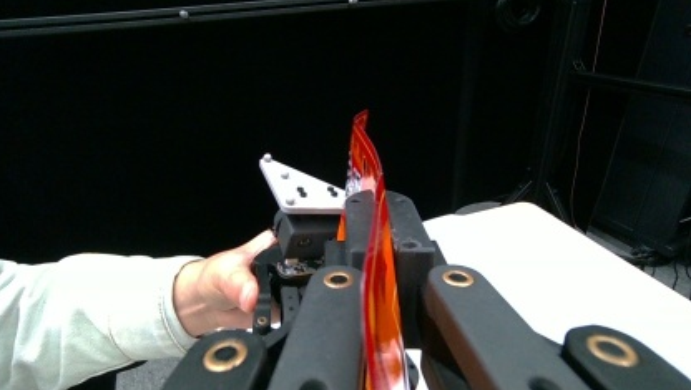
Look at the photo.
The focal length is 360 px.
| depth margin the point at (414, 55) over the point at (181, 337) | 94.7 centimeters |
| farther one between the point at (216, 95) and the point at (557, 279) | the point at (216, 95) |
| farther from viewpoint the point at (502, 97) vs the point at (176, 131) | the point at (502, 97) |
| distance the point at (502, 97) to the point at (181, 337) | 144.6 centimeters |
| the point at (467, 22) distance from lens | 126.1 centimeters |
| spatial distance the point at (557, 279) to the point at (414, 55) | 96.9 centimeters |
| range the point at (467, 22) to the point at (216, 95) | 89.1 centimeters |
